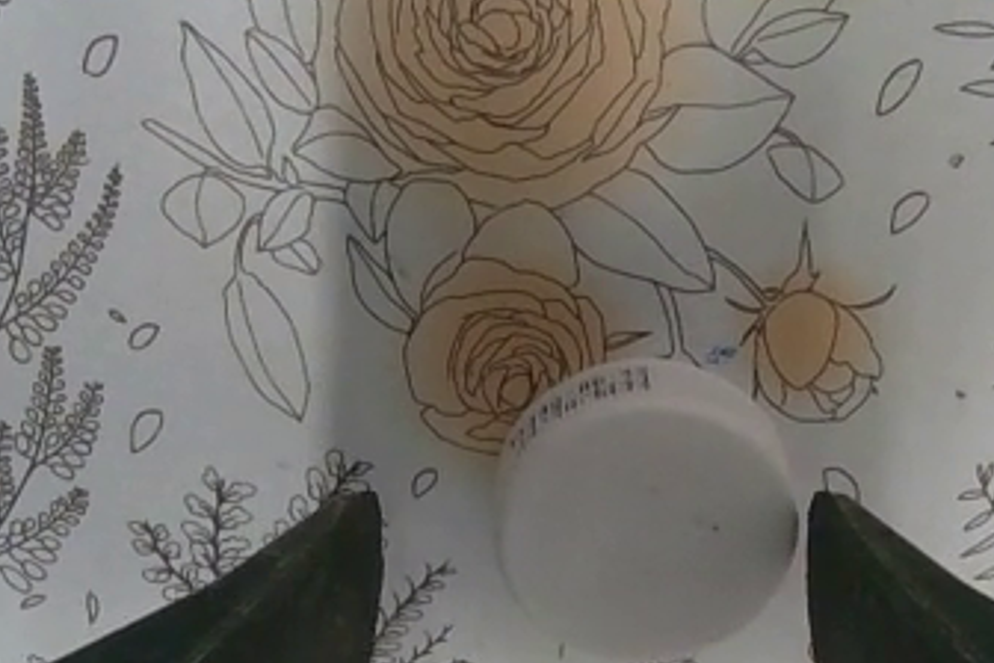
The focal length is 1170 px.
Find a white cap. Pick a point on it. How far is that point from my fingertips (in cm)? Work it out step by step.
Where the fingertips would meet: at (590, 521), depth ≈ 14.9 cm
White cap: at (643, 483), depth ≈ 14.6 cm
Ahead = object depth − fingertip depth = 14.6 − 14.9 = -0.3 cm
Right of the fingertips ≈ 0.7 cm
Down from the fingertips ≈ -0.5 cm
Straight-line distance = √(ahead² + right² + down²) = √((-0.3)² + 0.7² + (-0.5)²) = 0.9 cm
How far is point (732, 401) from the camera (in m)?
0.148
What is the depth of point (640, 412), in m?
0.142
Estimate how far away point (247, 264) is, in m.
0.143
